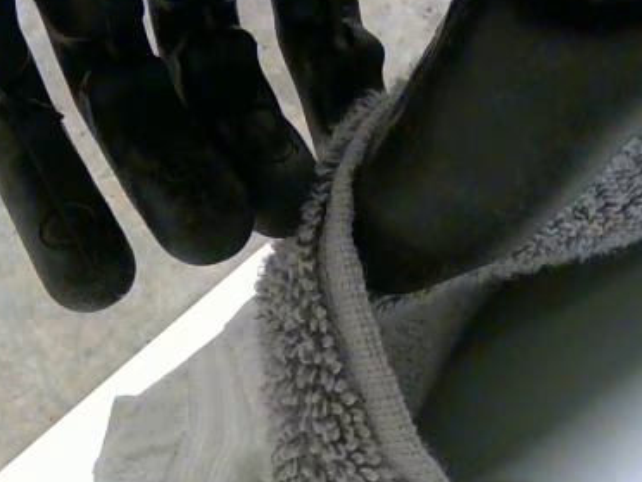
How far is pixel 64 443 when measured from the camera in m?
0.515

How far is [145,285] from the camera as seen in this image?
2.007 ft

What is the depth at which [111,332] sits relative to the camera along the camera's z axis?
59.8cm

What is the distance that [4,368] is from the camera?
56.1 centimetres

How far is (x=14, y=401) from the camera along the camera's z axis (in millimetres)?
564

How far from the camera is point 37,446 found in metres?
0.554

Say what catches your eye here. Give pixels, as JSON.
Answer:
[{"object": "towel", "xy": [320, 465]}]

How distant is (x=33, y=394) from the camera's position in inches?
22.45

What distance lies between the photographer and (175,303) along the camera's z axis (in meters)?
0.622

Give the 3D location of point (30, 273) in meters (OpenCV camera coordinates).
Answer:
(-0.251, 0.028, 0.571)
